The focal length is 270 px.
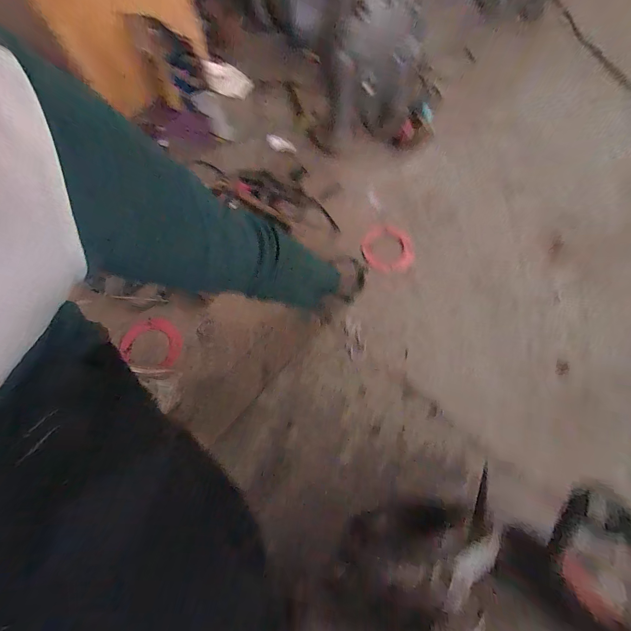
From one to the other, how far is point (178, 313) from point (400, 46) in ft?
3.504

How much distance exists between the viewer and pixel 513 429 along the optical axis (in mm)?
677

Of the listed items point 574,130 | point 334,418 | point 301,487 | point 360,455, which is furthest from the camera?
point 574,130

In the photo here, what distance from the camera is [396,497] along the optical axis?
52.8cm

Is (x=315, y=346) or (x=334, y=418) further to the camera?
(x=315, y=346)

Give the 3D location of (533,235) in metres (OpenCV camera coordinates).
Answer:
(0.701, -0.257, 0.871)

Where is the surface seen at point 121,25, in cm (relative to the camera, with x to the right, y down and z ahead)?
(-52.9, -79.1, 73.8)

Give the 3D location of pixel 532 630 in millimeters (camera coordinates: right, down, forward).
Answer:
(229, 332, 285)

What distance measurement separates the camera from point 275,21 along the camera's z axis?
2.934 feet

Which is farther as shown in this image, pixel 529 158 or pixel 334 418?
pixel 529 158

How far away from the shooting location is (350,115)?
3.139 feet

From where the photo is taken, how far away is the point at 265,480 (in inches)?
21.59

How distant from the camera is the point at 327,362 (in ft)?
2.381

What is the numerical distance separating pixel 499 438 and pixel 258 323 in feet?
2.248

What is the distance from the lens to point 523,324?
748mm

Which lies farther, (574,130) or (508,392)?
(574,130)

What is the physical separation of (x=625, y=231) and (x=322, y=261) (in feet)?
2.841

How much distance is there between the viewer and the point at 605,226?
795 mm

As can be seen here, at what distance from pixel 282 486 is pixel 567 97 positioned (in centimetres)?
163.2

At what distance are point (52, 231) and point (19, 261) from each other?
2.9 centimetres

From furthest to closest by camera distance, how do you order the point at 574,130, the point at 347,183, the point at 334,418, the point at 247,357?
the point at 574,130
the point at 347,183
the point at 247,357
the point at 334,418

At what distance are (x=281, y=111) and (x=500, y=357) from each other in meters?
1.095

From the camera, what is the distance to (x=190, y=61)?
0.865 meters
